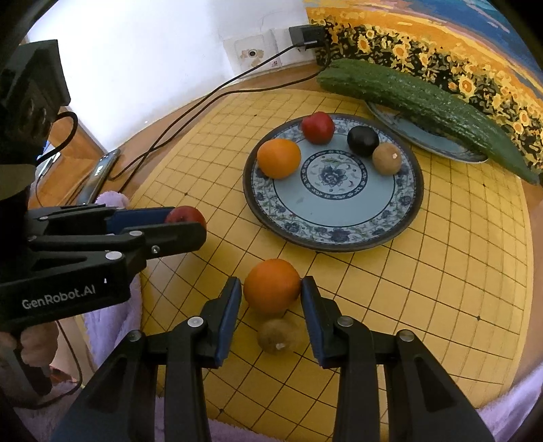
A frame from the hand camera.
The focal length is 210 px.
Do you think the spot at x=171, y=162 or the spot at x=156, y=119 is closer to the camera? The spot at x=171, y=162.
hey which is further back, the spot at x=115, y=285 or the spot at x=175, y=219 The spot at x=175, y=219.
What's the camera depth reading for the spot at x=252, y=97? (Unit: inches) 10.6 inches.
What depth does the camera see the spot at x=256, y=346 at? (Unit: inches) 4.7 inches.
